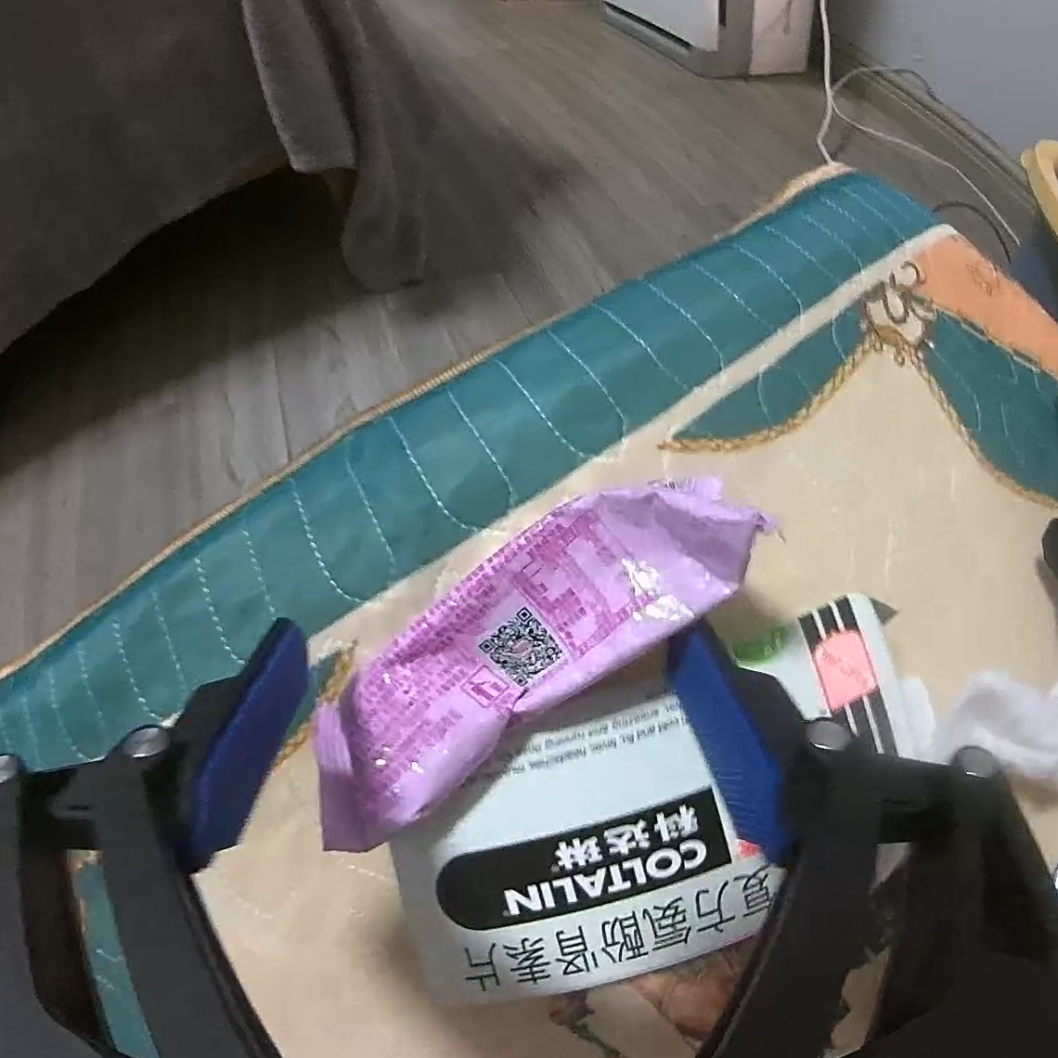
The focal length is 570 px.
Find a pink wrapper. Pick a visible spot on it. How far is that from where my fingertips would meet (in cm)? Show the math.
Where the fingertips would meet: at (489, 625), depth ≈ 13.1 cm
Pink wrapper: at (610, 573), depth ≈ 10.8 cm
Ahead = object depth − fingertip depth = 10.8 − 13.1 = -2.3 cm
Right of the fingertips ≈ 2.4 cm
Down from the fingertips ≈ -1.6 cm
Distance = √(ahead² + right² + down²) = √((-2.3)² + 2.4² + (-1.6)²) = 3.7 cm
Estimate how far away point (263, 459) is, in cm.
47.1
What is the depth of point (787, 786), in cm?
6.2
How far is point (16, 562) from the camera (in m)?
0.469
